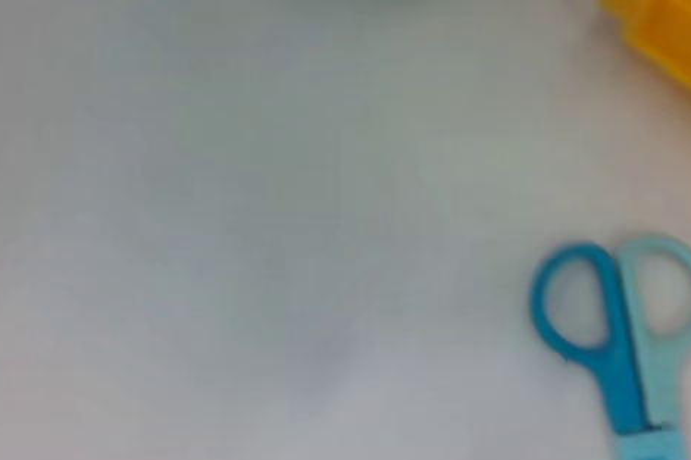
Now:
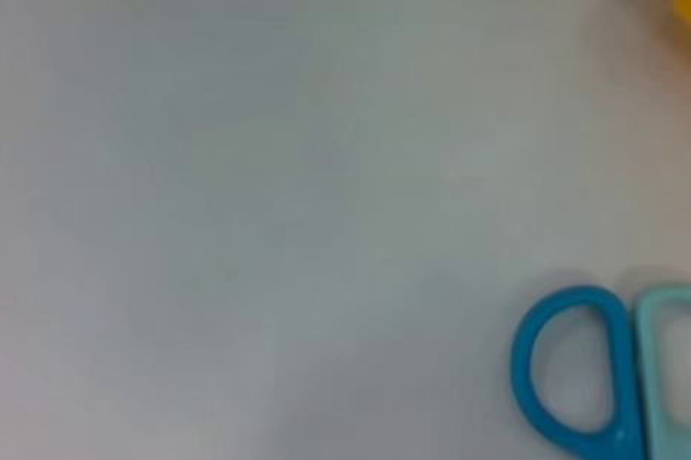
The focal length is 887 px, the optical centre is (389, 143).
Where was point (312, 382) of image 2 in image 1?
[391, 329]
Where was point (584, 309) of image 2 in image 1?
[580, 259]
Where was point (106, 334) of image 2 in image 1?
[243, 307]
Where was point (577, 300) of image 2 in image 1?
[574, 253]
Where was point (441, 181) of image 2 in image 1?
[470, 177]
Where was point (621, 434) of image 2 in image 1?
[615, 350]
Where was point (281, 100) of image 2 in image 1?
[348, 130]
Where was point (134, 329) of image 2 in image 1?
[262, 302]
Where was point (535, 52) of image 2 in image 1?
[531, 76]
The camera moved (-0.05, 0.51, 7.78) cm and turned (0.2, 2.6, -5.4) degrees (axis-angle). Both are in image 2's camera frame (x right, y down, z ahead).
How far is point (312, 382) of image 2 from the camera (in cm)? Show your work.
In image 1: (391, 329)
Lens distortion: small
With the camera's turn undone = (391, 329) rotated by (-0.2, -2.6, 5.4) degrees = (333, 330)
Parallax in y = 330 - 382 = -52 px
Pixels from centre = 330 - 143 = 187 px
Depth = (focal length * move down - pixels from centre * move ahead) / parallax = (887 * 0.51 - 187 * 7.78) / (-52) = (452.37 - 1454.86) / (-52) = -1002.49 / (-52) = 19.3 cm
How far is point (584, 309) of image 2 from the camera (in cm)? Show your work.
In image 1: (580, 259)
Lens distortion: small
With the camera's turn undone = (580, 259) rotated by (-0.2, -2.6, 5.4) degrees = (527, 277)
Parallax in x = 527 - 584 = -57 px
Pixels from centre = 527 - 389 = 138 px
Depth = (focal length * move right - pixels from centre * move ahead) / parallax = (887 * (-0.05) - 138 * 7.78) / (-57) = (-44.35 - 1073.64) / (-57) = -1117.99 / (-57) = 19.6 cm
